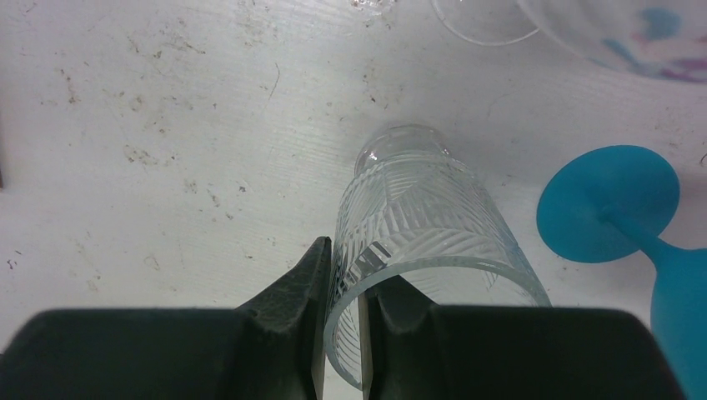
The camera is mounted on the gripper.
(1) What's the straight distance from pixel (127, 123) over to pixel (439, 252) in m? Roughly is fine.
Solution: about 0.20 m
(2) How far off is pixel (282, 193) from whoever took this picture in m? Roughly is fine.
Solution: about 0.22 m
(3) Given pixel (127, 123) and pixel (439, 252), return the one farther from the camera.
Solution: pixel (127, 123)
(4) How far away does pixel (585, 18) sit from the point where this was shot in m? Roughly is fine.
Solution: about 0.17 m
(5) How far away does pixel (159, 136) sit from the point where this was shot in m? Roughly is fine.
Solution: about 0.21 m
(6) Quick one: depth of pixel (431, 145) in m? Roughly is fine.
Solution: about 0.20 m
